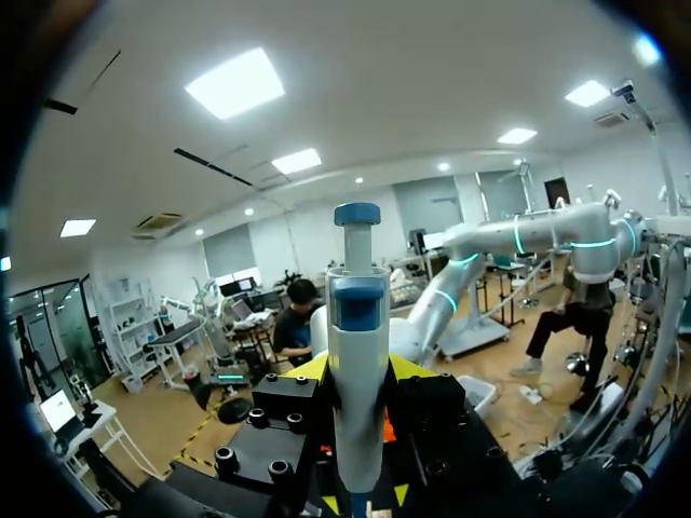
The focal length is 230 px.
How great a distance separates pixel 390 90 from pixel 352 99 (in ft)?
1.22

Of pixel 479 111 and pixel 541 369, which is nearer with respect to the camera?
pixel 541 369

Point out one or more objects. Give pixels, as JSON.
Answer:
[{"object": "pipette", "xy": [356, 313]}]

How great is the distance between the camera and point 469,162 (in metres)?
4.13

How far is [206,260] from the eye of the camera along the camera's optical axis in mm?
5342

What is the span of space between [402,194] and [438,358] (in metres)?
4.22

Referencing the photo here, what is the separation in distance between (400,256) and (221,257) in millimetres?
4627

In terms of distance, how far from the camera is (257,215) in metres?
4.81

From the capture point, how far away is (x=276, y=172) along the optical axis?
9.959ft

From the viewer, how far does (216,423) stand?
5.122 ft

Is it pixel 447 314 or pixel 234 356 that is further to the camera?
pixel 234 356

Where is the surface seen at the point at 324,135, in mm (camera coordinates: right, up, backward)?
(-379, 1590, -2356)

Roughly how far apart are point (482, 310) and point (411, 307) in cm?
189.8

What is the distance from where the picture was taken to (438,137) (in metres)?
2.95

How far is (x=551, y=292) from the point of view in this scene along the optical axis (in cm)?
262.8

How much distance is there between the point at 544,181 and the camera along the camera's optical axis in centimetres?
450.4

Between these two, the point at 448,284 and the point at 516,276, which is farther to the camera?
the point at 516,276

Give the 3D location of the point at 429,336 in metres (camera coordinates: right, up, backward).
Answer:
(0.163, -0.148, -0.483)
